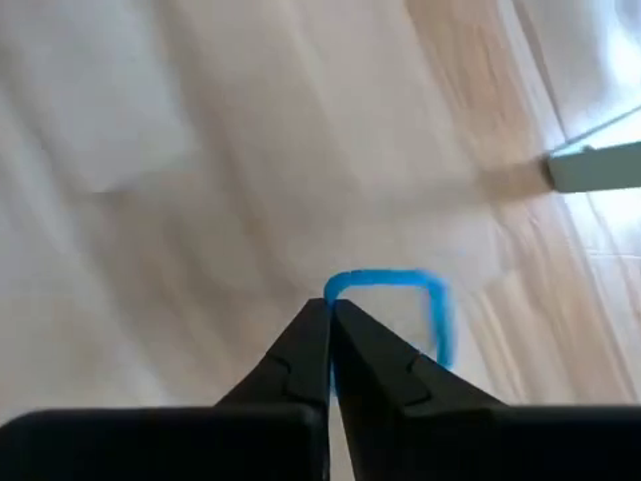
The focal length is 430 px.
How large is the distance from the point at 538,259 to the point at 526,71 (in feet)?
0.241

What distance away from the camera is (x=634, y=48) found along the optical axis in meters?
0.187

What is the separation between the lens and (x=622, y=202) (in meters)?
0.187

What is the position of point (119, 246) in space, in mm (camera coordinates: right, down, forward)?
(-61, 2, 127)

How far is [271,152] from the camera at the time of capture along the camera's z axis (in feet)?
0.461

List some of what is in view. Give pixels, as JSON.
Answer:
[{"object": "blue band", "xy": [395, 289]}]

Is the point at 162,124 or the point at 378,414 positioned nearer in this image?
the point at 378,414

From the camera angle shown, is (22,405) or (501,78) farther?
(501,78)

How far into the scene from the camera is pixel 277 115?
0.141 metres

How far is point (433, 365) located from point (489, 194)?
11.2 centimetres

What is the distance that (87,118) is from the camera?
0.123m

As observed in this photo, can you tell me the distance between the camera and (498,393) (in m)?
0.170

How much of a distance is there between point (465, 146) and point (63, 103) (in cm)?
13.5

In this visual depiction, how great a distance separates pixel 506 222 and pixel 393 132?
0.057 m

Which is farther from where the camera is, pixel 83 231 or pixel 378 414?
pixel 83 231

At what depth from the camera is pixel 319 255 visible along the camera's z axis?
147 mm

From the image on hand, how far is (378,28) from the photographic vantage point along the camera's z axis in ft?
0.496

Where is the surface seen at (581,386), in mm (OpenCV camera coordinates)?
(107, 60, 183)
